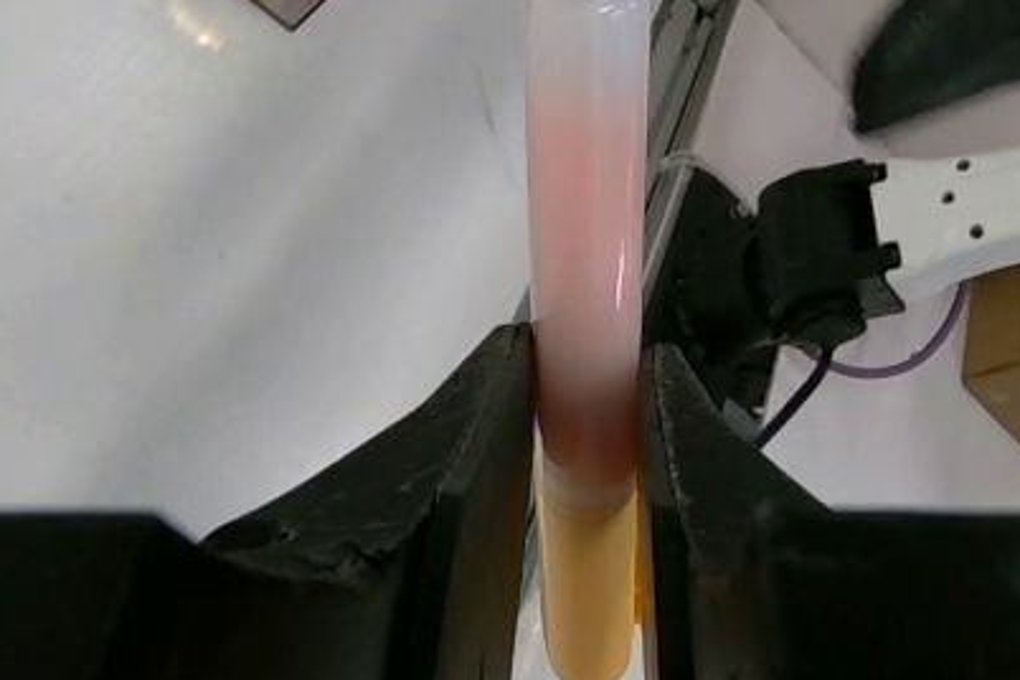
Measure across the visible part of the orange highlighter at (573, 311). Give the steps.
Physical size ≈ 1.4 cm
Edge pixels: (532, 311), (641, 312)
Apparent size = √((641 - 532)² + (312 - 311)²) = 109 px
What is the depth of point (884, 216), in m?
0.502
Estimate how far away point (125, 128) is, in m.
0.410
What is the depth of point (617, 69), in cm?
11.5
